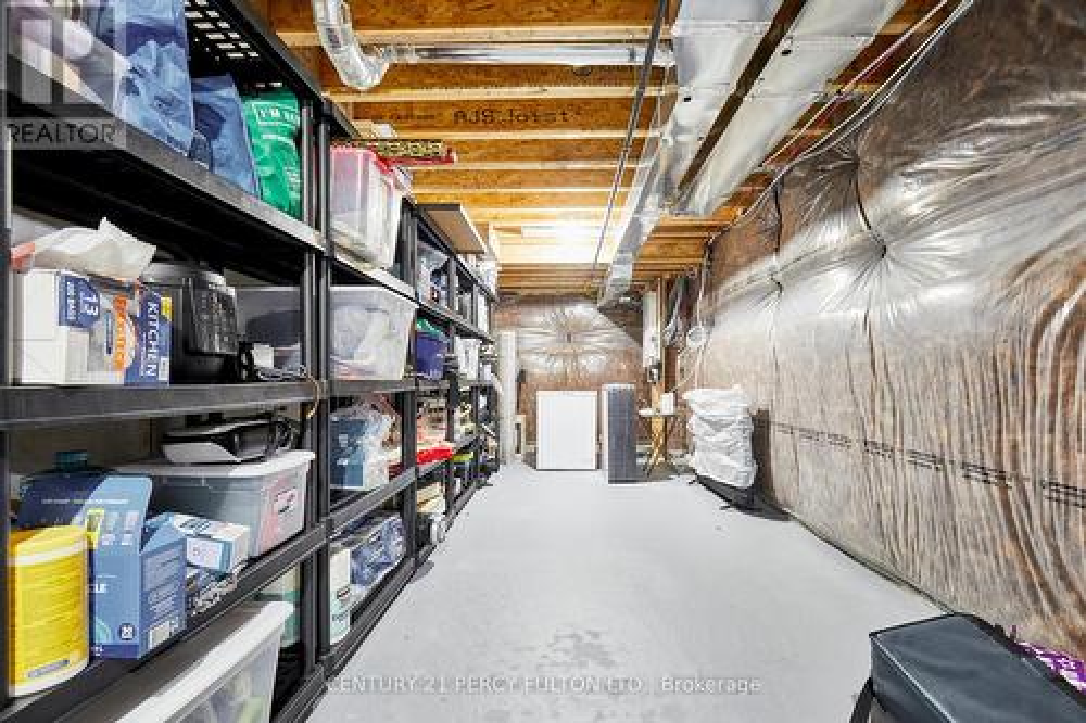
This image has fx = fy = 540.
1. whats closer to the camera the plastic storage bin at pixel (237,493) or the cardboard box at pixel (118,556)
The cardboard box.
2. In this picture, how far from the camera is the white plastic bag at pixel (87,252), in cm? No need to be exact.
82 cm.
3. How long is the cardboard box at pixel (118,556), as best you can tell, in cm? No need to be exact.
31 cm.
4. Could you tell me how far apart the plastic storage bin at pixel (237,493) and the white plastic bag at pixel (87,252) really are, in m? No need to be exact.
0.57 m.
